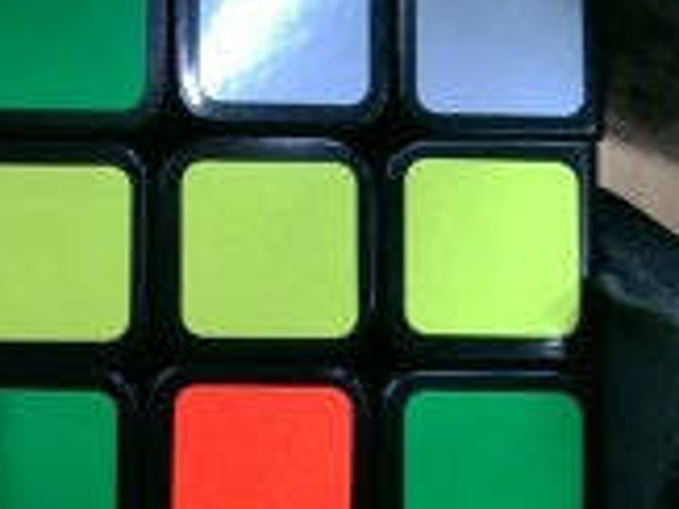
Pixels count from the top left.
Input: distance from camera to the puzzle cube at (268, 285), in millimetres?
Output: 83 millimetres
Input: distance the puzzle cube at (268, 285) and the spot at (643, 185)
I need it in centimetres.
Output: 22 centimetres
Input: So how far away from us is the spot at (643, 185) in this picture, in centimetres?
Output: 28 centimetres
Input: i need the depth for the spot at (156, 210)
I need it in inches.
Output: 3 inches
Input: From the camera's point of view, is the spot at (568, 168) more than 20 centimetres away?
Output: Nope
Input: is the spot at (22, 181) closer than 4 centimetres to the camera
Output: Nope
